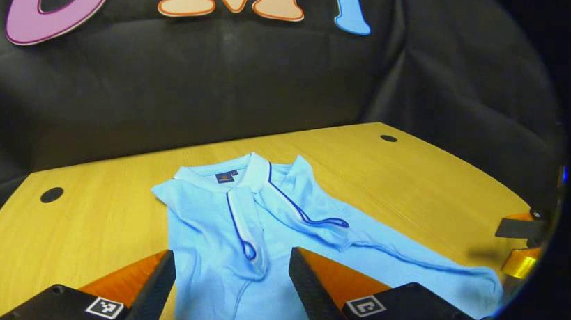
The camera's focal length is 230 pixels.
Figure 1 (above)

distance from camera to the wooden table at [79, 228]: 20.0 cm
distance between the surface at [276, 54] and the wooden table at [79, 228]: 54.1 cm
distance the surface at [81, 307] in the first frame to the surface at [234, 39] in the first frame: 50.7 cm
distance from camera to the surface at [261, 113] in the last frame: 52.0 cm
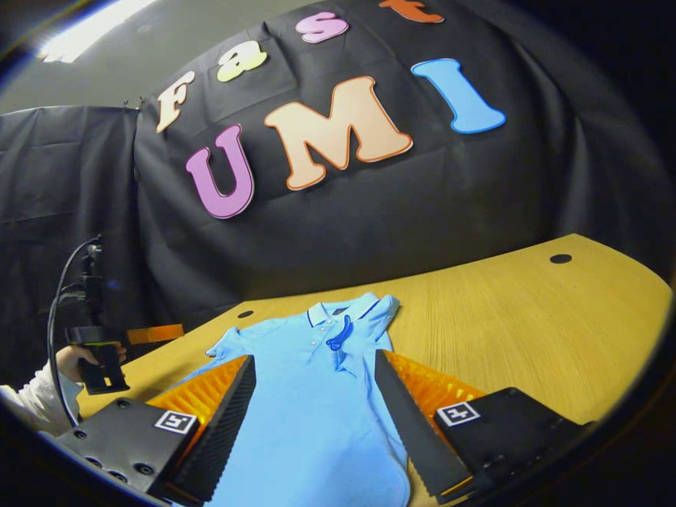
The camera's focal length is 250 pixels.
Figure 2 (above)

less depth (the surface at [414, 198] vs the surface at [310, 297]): the surface at [414, 198]
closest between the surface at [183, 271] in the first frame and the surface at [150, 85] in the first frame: the surface at [183, 271] in the first frame
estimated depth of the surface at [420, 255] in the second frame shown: 60.9 cm
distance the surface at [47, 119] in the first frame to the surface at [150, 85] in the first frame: 25.5 cm
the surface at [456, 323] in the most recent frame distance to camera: 33.1 cm
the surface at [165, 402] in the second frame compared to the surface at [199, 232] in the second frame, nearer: the surface at [165, 402] in the second frame
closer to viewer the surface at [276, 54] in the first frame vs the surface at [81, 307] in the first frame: the surface at [81, 307] in the first frame
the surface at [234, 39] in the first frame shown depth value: 39.7 cm
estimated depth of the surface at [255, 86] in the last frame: 60.4 cm
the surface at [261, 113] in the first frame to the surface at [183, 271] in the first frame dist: 42.7 cm
